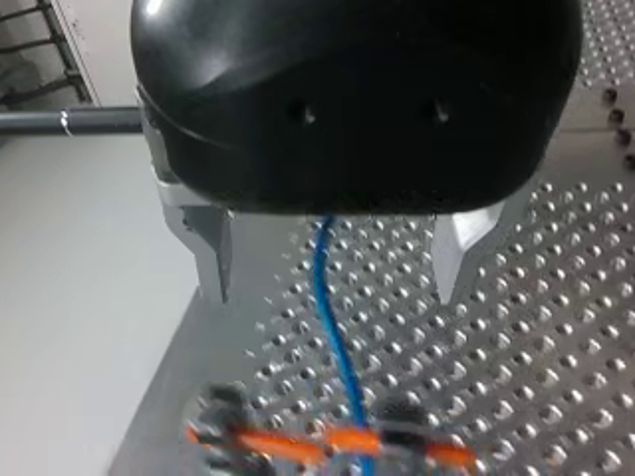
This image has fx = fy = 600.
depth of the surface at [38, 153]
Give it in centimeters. 203.4 centimeters
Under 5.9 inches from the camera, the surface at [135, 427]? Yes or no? No
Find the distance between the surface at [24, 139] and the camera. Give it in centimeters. 212.8 centimeters
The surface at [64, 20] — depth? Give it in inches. 71.3 inches
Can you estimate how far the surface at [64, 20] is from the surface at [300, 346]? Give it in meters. 1.822 meters
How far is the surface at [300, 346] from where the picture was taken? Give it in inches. 12.4 inches
